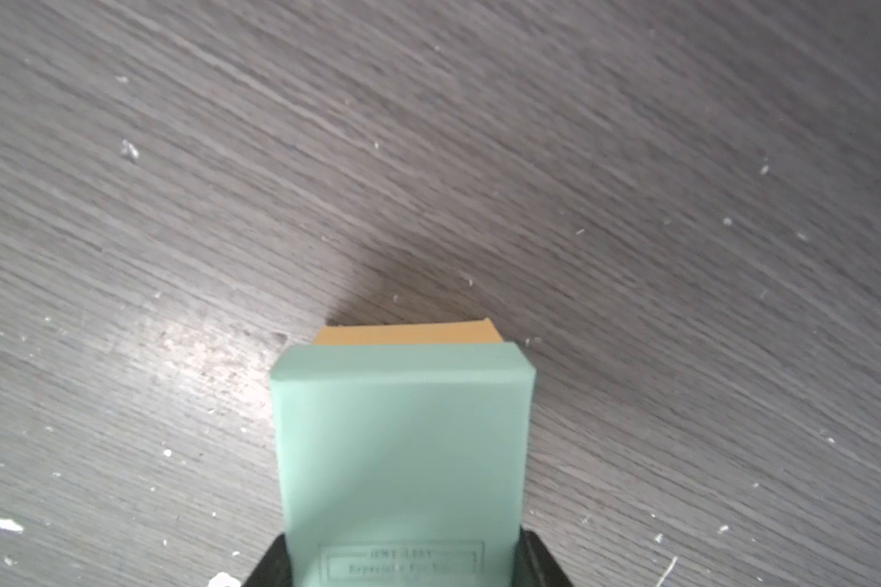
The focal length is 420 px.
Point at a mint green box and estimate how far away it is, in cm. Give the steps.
Location: (400, 425)
Edge pixels: (283, 512), (520, 512)
Size in the image = 520 − 283 = 237 px
True size ≈ 4.5 cm
Distance from the camera = focal length × true size ÷ size in the image = 420 × 4.5 ÷ 237 = 8.0 cm
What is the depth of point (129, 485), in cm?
13.6
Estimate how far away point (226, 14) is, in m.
0.101
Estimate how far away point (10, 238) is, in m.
0.115
